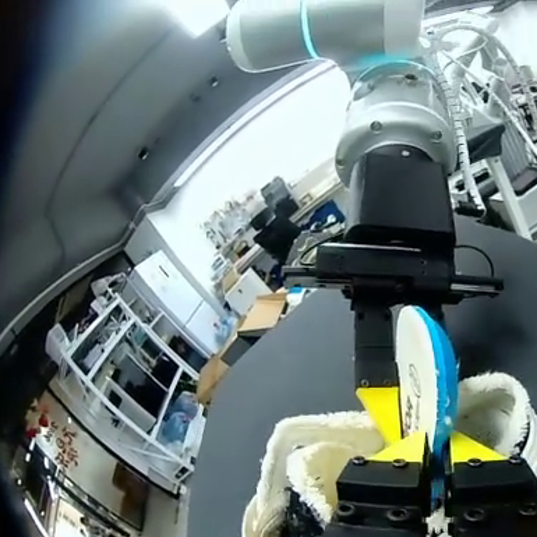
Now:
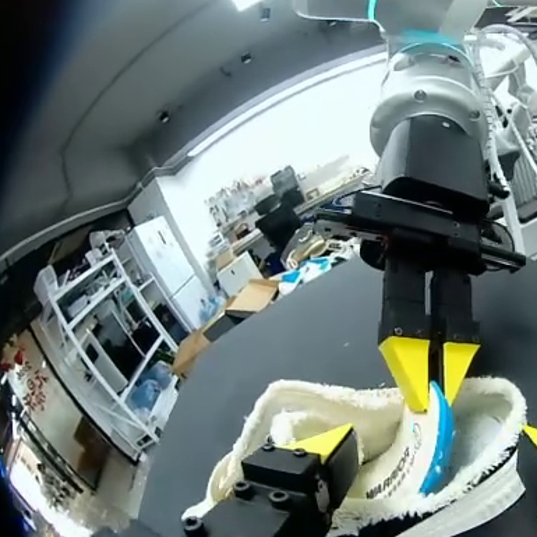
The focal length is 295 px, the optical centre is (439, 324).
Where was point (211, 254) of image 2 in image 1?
[215, 277]
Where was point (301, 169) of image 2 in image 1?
[291, 177]
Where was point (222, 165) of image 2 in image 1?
[210, 188]
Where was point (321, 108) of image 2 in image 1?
[299, 114]
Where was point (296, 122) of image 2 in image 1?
[276, 132]
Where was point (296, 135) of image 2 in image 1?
[279, 146]
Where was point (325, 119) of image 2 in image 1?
[305, 124]
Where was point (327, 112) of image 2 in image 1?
[305, 117]
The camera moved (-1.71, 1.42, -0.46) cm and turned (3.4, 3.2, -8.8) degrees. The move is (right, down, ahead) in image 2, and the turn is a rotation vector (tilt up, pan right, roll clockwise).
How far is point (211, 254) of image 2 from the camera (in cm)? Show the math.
Match in image 1: (215, 277)
Lens distortion: too large to triangulate
Depth ≈ 341.3 cm
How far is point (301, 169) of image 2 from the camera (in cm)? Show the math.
Match in image 1: (291, 177)
Lens distortion: too large to triangulate
Depth ≈ 370.3 cm
